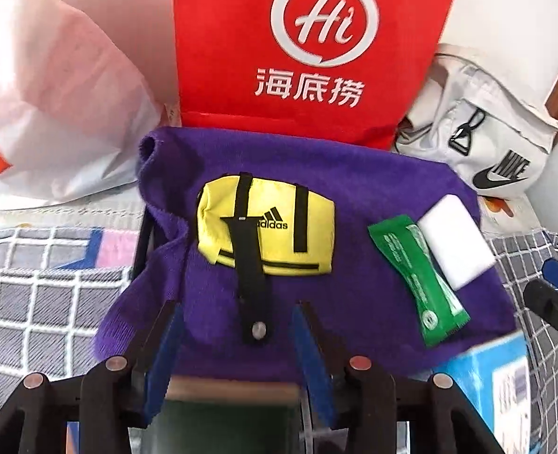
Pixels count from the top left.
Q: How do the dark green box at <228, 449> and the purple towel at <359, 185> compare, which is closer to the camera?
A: the dark green box
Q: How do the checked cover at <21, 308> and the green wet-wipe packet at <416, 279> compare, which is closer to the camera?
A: the checked cover
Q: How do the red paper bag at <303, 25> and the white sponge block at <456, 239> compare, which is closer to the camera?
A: the red paper bag
